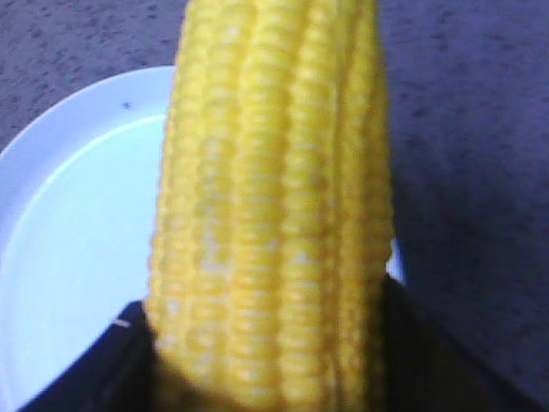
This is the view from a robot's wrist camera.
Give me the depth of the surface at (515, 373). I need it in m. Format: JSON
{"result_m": 0.200}
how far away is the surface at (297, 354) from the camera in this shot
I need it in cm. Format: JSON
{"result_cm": 9.3}
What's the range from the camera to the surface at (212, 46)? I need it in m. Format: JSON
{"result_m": 0.105}
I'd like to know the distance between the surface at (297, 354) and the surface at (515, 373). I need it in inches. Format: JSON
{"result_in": 5.2}
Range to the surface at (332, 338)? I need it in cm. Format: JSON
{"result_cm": 9.7}
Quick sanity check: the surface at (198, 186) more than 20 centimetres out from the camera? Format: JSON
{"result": false}
